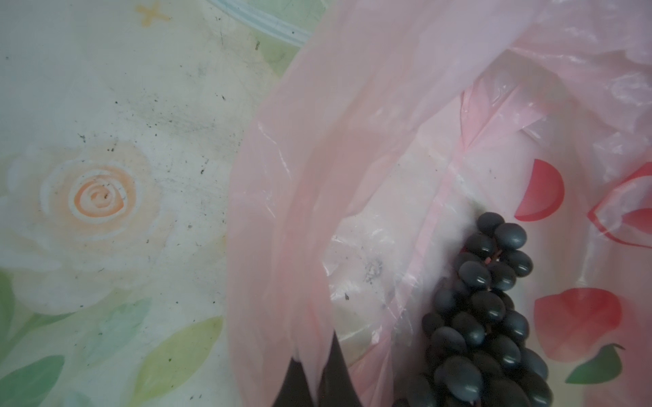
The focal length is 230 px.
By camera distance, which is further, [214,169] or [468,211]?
[468,211]

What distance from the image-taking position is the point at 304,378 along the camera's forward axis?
0.064 metres

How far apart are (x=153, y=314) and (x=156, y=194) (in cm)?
6.8

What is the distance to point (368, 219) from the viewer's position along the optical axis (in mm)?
172

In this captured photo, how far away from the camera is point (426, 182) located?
18.8 cm

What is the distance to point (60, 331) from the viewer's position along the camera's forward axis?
0.126 metres

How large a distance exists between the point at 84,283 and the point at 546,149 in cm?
36.2

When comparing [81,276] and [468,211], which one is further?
[468,211]

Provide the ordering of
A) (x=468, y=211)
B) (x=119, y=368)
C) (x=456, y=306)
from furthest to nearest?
1. (x=468, y=211)
2. (x=456, y=306)
3. (x=119, y=368)

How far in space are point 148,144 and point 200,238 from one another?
0.070 m

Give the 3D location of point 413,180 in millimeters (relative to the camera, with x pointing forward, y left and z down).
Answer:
(186, -77, -12)

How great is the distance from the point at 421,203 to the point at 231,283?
0.496 ft

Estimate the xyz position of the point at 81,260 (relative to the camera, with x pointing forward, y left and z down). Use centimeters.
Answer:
(13.4, 13.9, 3.5)

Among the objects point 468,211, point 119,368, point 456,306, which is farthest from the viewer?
point 468,211

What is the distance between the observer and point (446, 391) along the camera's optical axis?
0.124m

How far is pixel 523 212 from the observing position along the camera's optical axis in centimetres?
20.0

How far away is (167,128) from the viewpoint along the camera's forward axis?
0.159 m

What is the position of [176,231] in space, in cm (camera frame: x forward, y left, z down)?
(14.7, 9.1, 2.1)

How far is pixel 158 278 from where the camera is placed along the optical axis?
5.51 inches

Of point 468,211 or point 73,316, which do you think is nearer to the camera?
point 73,316

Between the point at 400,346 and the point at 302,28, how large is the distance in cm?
24.8

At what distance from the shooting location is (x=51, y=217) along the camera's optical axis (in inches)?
5.32

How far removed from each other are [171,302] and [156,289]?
0.012 meters
